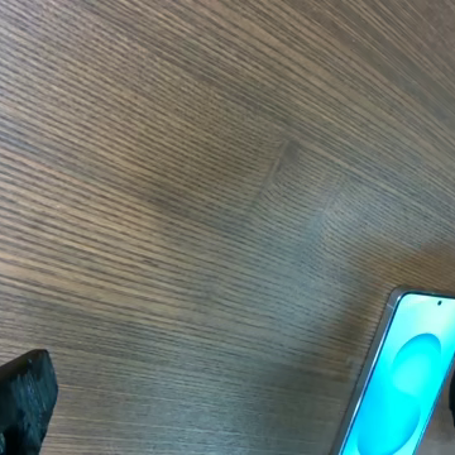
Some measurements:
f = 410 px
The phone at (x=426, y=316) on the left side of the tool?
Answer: Nope.
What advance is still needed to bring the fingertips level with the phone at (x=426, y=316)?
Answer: Around 5.0 inches forward.
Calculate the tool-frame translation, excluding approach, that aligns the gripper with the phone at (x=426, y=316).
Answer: Go 4.0 inches right and 3.3 inches down.
